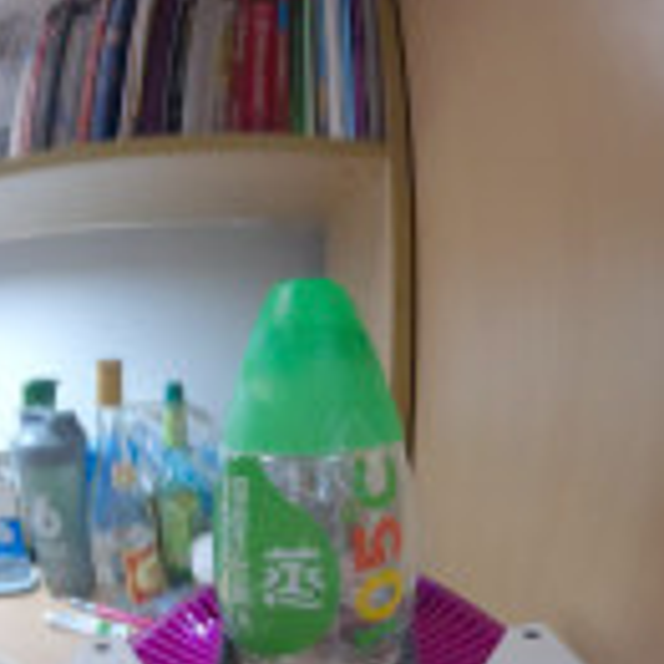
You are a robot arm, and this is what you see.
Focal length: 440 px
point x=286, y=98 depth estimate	40 centimeters
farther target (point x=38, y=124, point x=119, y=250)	Point x=119, y=250
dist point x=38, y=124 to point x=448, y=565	55 centimeters
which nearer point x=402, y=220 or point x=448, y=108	Point x=448, y=108
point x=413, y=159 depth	36 centimeters
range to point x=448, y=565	28 centimeters
